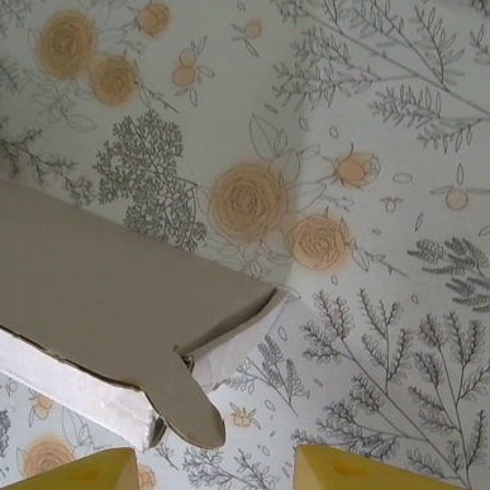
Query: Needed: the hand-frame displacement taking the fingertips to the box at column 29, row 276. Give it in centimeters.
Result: Left 5 centimeters, up 1 centimeter and forward 7 centimeters
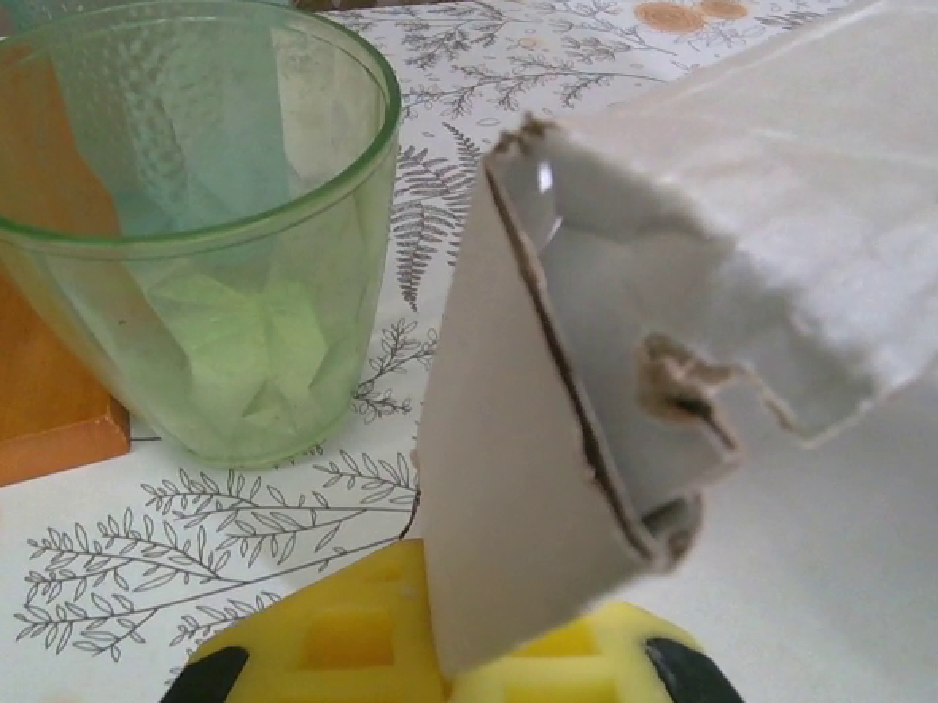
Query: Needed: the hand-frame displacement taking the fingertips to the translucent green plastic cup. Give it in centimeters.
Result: Left 4 centimeters, up 5 centimeters and forward 2 centimeters
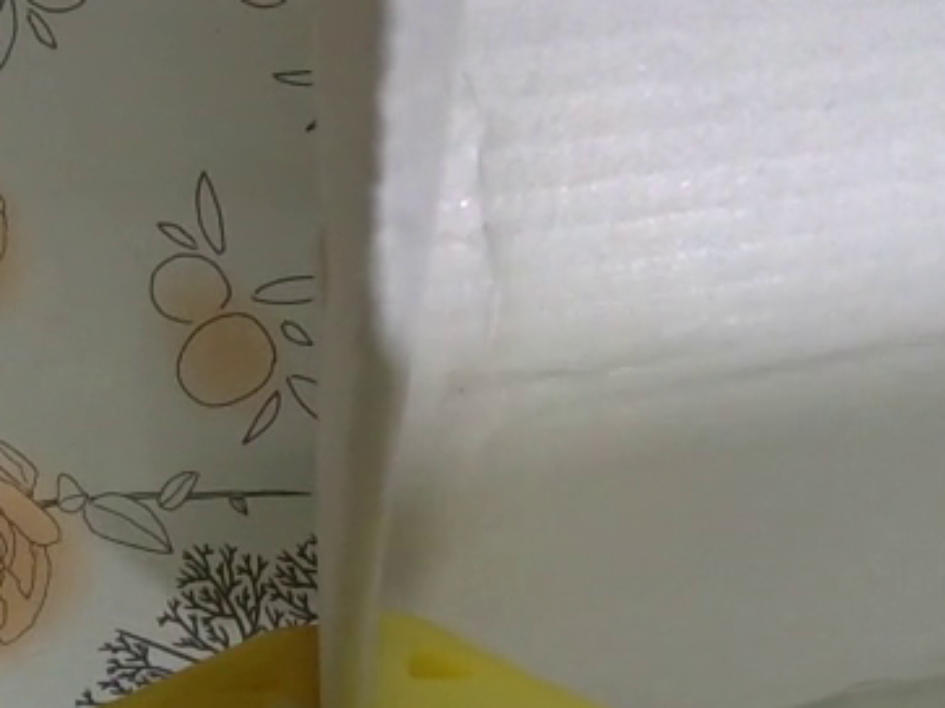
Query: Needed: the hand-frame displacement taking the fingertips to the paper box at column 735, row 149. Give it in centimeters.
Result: Right 4 centimeters, up 4 centimeters and forward 4 centimeters
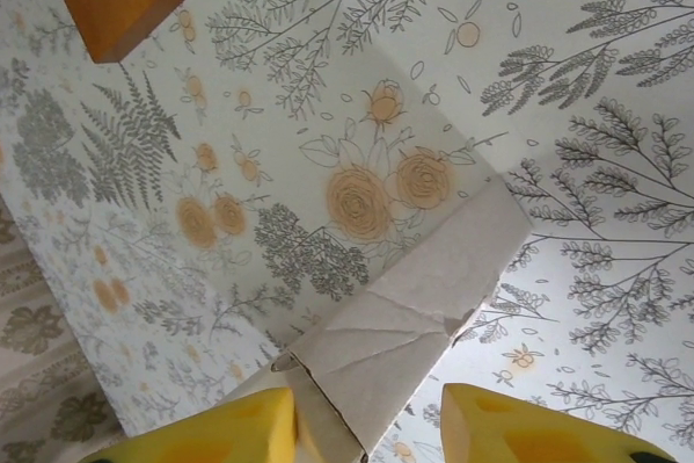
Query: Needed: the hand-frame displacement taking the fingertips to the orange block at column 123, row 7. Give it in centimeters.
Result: Left 14 centimeters, up 8 centimeters and forward 22 centimeters
